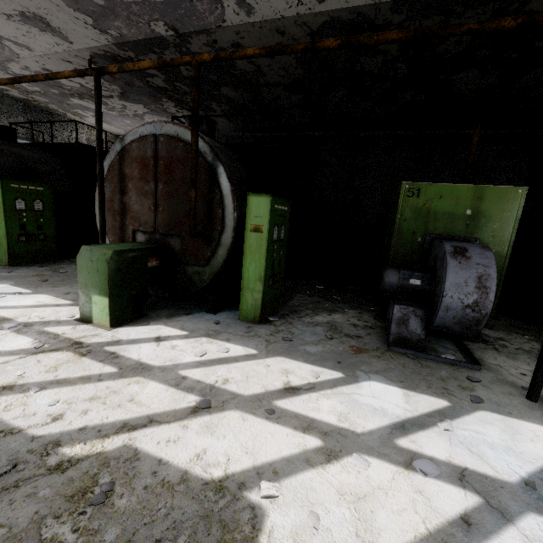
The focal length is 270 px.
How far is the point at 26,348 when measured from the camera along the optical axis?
3768 millimetres

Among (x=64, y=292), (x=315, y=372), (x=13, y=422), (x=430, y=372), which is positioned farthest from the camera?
(x=64, y=292)

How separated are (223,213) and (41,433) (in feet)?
12.8

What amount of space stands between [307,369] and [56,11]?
11.0 meters

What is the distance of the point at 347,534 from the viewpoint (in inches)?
73.8

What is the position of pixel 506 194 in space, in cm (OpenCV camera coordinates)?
(423, -138, 489)

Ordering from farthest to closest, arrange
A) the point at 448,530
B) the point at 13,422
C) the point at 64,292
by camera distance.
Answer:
1. the point at 64,292
2. the point at 13,422
3. the point at 448,530

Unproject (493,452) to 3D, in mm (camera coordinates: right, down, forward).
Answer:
(2203, 1798, 2695)

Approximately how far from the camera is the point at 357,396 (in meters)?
3.38

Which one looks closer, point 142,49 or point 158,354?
point 158,354

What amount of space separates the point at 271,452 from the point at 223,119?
15718 mm

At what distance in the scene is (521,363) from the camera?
15.3ft

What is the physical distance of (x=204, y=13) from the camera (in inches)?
269

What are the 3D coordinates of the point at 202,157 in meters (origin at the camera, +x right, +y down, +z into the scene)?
(-1.30, -2.14, 5.10)

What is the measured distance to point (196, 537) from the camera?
1.78m

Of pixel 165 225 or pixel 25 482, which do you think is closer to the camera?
pixel 25 482

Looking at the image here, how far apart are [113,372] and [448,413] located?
411cm

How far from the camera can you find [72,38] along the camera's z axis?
8.41m

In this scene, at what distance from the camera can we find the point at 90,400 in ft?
9.53

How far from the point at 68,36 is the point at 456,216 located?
472 inches

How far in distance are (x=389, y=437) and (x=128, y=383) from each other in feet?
9.74

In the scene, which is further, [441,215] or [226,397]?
[441,215]

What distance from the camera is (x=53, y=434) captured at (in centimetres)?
244
